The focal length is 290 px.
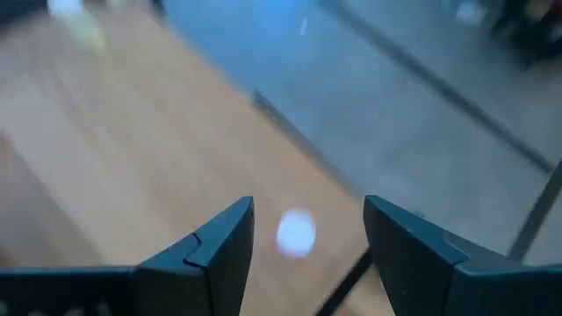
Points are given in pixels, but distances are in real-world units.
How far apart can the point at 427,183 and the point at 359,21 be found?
3.629 feet

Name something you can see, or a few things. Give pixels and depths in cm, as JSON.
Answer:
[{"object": "white-capped bottle", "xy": [295, 233], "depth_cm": 26.4}, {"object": "shelf", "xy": [132, 158], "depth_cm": 27.2}]

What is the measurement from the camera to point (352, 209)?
281 mm

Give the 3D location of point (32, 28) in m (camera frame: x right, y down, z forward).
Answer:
(-0.284, -0.145, 0.315)

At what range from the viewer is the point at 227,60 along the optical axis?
5.214ft

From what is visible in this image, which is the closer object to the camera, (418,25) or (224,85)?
(224,85)

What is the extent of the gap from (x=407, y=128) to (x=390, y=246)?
1576mm

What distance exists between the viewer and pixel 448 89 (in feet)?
5.488

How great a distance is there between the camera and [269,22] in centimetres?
172.5

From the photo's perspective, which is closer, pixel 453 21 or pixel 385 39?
pixel 385 39

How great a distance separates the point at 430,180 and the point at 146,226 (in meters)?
1.433

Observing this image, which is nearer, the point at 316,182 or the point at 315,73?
the point at 316,182

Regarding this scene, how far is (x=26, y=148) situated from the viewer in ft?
0.864

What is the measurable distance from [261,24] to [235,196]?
5.496ft

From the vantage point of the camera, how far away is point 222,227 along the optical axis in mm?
77

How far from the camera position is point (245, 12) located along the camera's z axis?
1.737 metres

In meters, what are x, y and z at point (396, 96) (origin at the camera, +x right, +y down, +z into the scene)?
(0.620, -0.353, 1.605)

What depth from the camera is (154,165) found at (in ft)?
0.894
